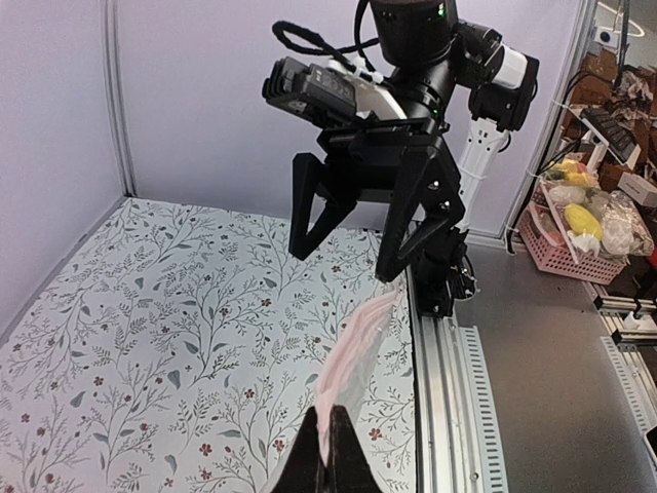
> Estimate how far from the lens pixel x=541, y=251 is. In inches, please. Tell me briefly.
It's 29.2 in away.
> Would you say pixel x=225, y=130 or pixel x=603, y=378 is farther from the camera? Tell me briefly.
Pixel x=225, y=130 is further away.
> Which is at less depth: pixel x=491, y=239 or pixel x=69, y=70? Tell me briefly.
The nearer one is pixel x=69, y=70.
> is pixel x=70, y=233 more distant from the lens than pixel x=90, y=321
Yes.
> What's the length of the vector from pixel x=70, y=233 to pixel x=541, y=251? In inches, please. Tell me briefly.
The distance is about 43.6 in.
